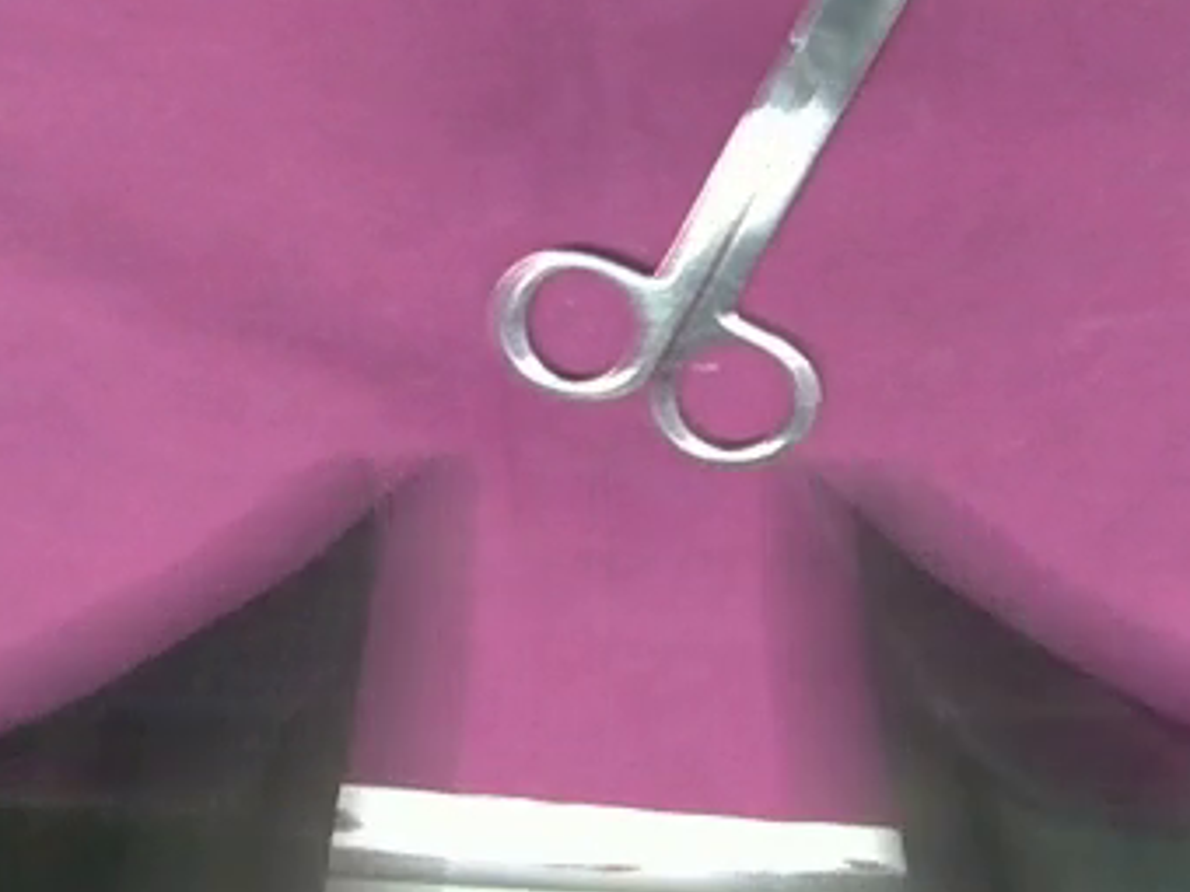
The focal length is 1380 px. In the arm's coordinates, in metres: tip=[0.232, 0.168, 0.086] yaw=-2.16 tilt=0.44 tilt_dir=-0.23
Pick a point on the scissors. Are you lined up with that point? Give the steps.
Scissors: at (687, 302)
Where the gripper would land: (698, 224)
Gap right in the image ~ -0.002 m
Gap up in the image ~ -0.013 m
Image right, in the arm's axes = (cos(yaw), sin(yaw)) = (cos(-2.16), sin(-2.16)) = (-0.556, -0.831)
Image up, in the arm's axes = (-sin(yaw), cos(yaw)) = (0.831, -0.556)
Move = gap right * image right + gap up * image up = -0.002 * (-0.556, -0.831) + (-0.013) * (0.831, -0.556) = (-0.010, 0.009) m
Target = tip + move = (0.232, 0.168) + (-0.010, 0.009) = (0.222, 0.177) m
Distance to move = sqrt((-0.010)**2 + 0.009**2) = 0.013 m
Lined up (within 0.02 m)? 0.013 < 0.02, so yes
